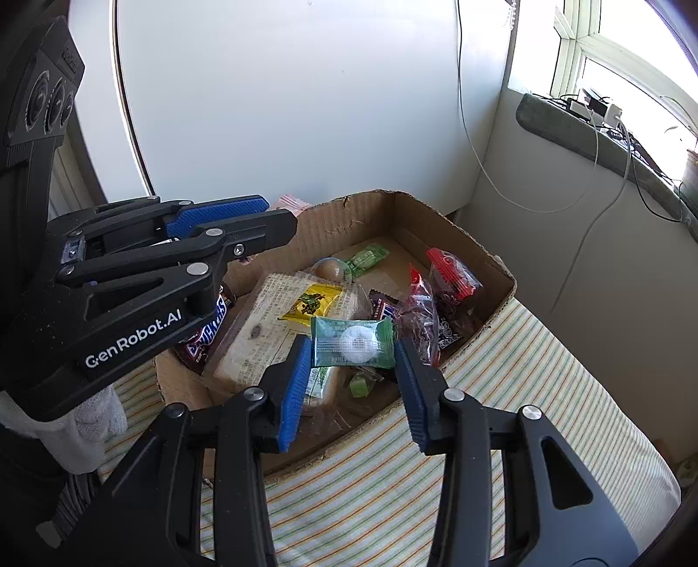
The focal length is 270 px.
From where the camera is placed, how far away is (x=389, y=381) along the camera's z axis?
188 millimetres

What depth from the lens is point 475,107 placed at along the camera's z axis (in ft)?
1.26

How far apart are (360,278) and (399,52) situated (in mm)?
273

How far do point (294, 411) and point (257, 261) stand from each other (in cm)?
17.3

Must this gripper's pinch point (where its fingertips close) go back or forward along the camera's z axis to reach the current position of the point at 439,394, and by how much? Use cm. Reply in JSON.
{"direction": "back", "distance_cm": 5.3}

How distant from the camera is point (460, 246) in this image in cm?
22.9

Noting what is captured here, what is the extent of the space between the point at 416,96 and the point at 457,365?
1.087 ft

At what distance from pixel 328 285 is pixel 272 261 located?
2.77 inches

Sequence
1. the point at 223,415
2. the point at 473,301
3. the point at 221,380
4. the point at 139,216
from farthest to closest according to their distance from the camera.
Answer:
the point at 473,301 → the point at 221,380 → the point at 139,216 → the point at 223,415

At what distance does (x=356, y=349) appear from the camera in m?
0.12

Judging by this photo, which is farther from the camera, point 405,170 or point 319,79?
point 405,170

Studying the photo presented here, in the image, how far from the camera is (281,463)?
14.4cm

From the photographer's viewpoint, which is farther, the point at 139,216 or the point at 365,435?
the point at 365,435

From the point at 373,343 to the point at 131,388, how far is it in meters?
0.22

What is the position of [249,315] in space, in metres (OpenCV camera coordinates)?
(-0.074, 0.029, 0.186)

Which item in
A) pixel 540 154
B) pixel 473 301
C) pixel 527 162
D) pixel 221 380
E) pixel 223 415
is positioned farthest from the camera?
pixel 527 162

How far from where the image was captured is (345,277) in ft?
0.83

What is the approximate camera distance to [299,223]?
0.775 ft

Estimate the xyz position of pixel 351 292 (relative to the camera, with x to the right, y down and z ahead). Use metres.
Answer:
(0.001, 0.013, 0.199)

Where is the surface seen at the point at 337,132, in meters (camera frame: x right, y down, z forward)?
(-0.015, -0.159, 0.270)

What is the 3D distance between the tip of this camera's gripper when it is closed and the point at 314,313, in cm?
5.1

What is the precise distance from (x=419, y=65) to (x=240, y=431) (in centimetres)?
39.3

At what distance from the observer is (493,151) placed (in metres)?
0.49

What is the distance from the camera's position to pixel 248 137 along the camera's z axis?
21.2 cm

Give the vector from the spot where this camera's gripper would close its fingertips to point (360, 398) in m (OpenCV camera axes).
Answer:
(0.006, 0.053, 0.050)

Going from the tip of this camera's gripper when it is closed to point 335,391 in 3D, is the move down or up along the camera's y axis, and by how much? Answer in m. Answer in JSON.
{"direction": "down", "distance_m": 0.037}

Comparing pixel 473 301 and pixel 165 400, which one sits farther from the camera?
pixel 473 301
